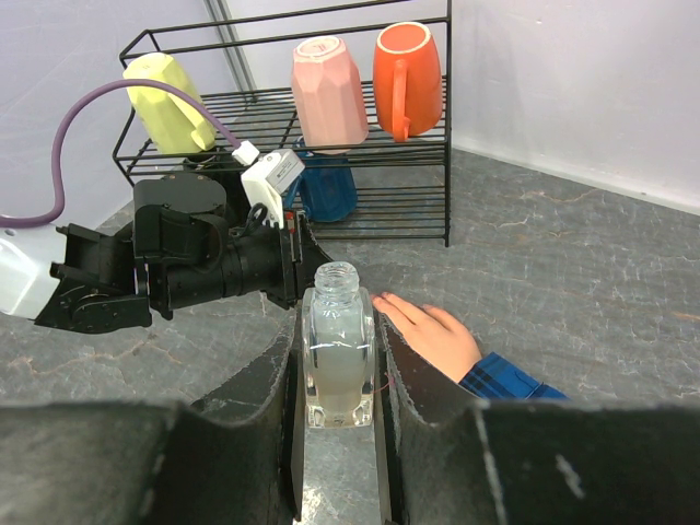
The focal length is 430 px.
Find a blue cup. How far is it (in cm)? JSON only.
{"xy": [324, 185], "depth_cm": 58.3}
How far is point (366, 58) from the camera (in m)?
0.718
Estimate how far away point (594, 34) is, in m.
0.503
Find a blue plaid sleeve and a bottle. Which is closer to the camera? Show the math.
Blue plaid sleeve: pixel (494, 377), depth ≈ 40.4 cm
Bottle: pixel (336, 308), depth ≈ 12.3 cm
Depths: 12.3 < 40.4
Answer: bottle
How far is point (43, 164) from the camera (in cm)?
70.2
